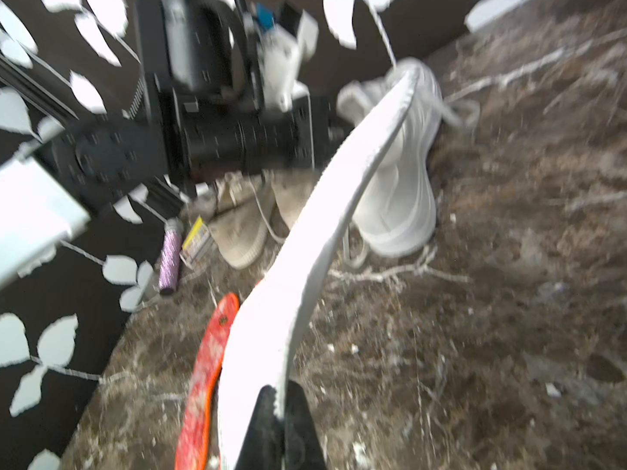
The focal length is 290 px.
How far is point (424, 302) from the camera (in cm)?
27.9
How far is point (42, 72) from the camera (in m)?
0.692
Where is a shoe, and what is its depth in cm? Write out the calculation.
Pixel: (237, 226)
Edges: (216, 214), (267, 226)
Span in the image = √((267 - 216)² + (226 - 214)²) = 52 px
Actual span ≈ 8.9 cm
Depth = focal length × actual span / span in the image = 290 × 8.9 / 52 = 49.6 cm
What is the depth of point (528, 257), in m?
0.243
